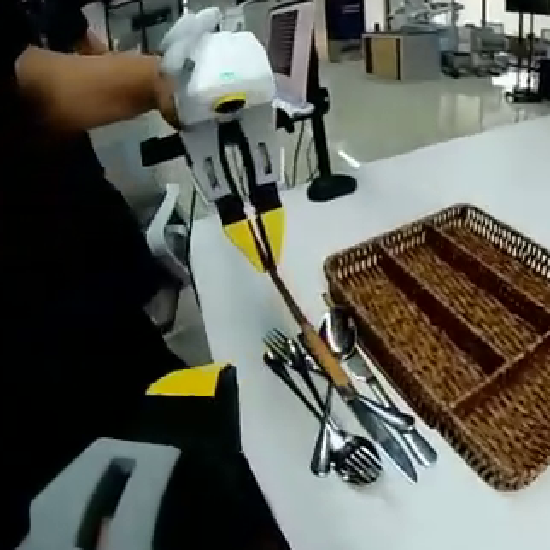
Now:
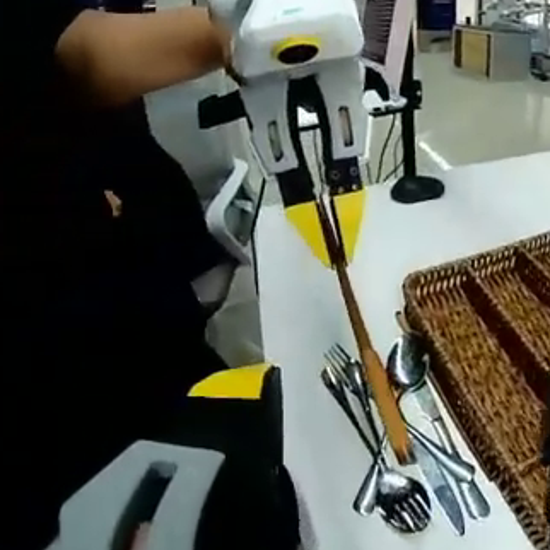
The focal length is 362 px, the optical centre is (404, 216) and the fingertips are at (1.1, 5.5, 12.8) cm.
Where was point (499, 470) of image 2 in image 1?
[435, 415]
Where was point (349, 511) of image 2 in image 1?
[307, 474]
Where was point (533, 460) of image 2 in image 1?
[463, 399]
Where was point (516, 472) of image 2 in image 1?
[453, 415]
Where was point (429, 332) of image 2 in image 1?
[353, 305]
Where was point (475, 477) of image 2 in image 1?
[416, 426]
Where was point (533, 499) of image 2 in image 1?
[474, 437]
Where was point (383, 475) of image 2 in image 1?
[331, 436]
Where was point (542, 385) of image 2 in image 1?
[463, 338]
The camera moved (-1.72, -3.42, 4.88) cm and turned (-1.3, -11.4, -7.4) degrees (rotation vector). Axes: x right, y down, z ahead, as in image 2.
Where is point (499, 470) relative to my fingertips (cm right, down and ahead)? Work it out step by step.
In image 1: (435, 415)
Lens distortion: too large to triangulate
Depth ≈ 24.9 cm
Right of the camera ≈ 8.2 cm
Down from the camera ≈ 22.1 cm
From the fingertips = (right, down, depth) - fingertips = (8.2, 22.1, 24.9) - (1.1, 5.5, 12.8) = (7.1, 16.6, 12.1) cm
Between the fingers? no
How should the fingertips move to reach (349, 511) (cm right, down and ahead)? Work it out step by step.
In image 1: (307, 474)
Lens distortion: too large to triangulate
Depth ≈ 22.8 cm
Right of the camera ≈ -4.7 cm
Down from the camera ≈ 25.1 cm
From the fingertips = (right, down, depth) - fingertips = (-4.7, 25.1, 22.8) - (1.1, 5.5, 12.8) = (-5.8, 19.6, 10.0) cm
Between the fingers? no
